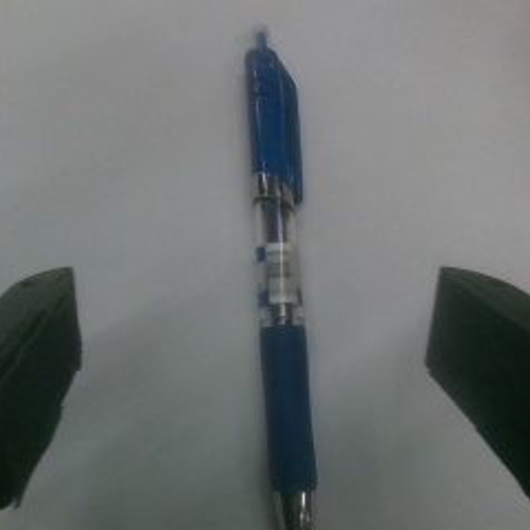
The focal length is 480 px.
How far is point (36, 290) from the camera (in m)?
0.086
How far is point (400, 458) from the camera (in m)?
0.122
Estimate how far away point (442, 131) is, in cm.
15.2
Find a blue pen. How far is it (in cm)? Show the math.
Location: (283, 299)
Endpoints: (258, 280), (298, 278)
Apparent size = √((298 - 258)² + (280 - 278)²) = 40 px
Real size ≈ 1.1 cm
Distance = focal length × real size / apparent size = 480 × 1.1 / 40 = 13.2 cm
